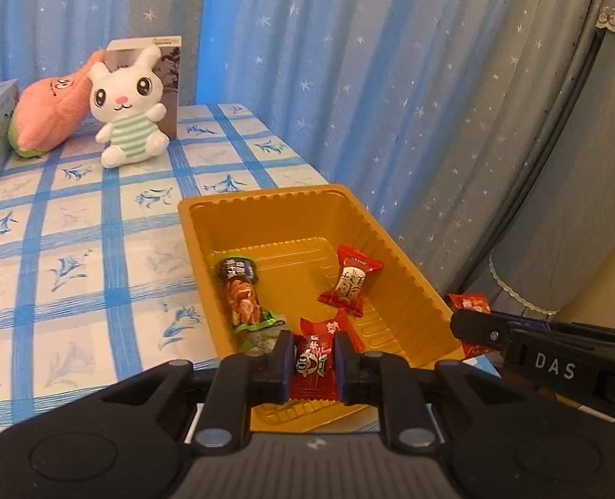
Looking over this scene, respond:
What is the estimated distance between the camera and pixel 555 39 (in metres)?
0.749

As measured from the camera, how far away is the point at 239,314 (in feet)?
1.025

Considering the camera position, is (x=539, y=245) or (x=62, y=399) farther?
(x=539, y=245)

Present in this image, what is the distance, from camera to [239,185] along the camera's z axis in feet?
1.714

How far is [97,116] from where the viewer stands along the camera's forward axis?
1.509ft

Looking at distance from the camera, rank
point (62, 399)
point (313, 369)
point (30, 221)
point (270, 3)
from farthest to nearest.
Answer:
1. point (270, 3)
2. point (30, 221)
3. point (62, 399)
4. point (313, 369)

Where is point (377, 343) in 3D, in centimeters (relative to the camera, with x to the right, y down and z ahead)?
(7.4, 10.0, 35.4)

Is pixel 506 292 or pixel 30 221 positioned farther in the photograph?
pixel 506 292

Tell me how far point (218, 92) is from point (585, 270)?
1.301 m

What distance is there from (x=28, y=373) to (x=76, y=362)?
57 mm

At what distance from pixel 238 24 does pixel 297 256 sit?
621 millimetres

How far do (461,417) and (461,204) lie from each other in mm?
1270

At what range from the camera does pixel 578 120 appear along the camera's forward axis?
30.86 inches

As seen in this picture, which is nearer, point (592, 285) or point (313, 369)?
point (313, 369)

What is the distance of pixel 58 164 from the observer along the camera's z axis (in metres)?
0.481

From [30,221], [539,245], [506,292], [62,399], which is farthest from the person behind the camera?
[506,292]

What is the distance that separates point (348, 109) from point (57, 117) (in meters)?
0.676

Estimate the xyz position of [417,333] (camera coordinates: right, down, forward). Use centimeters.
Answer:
(11.2, 8.7, 33.8)

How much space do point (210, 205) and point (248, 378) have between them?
12.43 inches

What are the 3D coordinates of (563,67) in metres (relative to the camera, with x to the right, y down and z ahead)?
(0.834, -0.607, 0.791)

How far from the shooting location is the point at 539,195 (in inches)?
38.54

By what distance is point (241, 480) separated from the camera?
0.048 m

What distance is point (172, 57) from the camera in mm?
497
